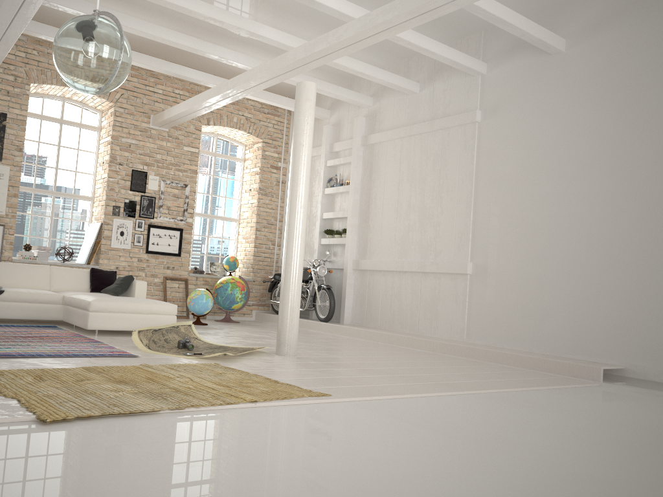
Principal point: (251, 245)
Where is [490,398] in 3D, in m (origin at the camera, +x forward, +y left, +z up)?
(4.84, -2.00, -1.28)

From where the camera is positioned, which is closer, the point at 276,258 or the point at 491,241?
the point at 491,241

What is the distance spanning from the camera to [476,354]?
24.6 feet

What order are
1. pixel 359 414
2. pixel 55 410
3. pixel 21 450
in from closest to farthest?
pixel 21 450
pixel 55 410
pixel 359 414

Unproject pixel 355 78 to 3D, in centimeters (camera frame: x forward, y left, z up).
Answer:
(1083, -195, 313)

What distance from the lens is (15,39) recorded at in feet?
23.1

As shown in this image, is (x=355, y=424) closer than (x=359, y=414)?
Yes

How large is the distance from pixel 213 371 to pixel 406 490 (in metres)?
2.66

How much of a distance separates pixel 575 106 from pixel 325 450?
21.1 ft

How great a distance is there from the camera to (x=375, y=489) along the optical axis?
2.38m

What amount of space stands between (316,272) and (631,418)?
644 centimetres

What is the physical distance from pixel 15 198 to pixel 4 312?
2.72 meters

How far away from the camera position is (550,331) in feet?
24.0

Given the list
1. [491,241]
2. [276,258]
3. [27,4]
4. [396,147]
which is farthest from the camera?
[276,258]

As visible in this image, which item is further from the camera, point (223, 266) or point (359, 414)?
point (223, 266)

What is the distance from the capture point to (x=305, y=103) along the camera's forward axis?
6535mm

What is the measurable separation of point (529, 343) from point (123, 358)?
17.4ft

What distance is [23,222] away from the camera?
10034 mm

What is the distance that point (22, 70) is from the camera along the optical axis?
9381 millimetres

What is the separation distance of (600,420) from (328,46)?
14.8 ft

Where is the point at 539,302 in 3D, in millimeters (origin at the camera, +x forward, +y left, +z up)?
(7452, -3714, -736)

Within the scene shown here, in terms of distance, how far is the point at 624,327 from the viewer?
21.6ft

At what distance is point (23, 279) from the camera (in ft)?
26.4
